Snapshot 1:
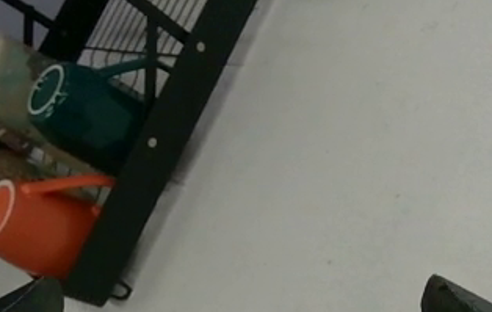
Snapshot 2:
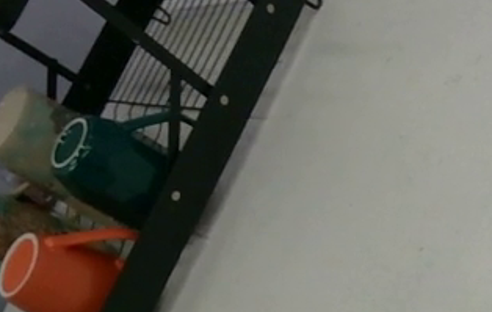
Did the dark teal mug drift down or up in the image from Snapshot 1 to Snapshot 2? down
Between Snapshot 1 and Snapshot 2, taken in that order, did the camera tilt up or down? up
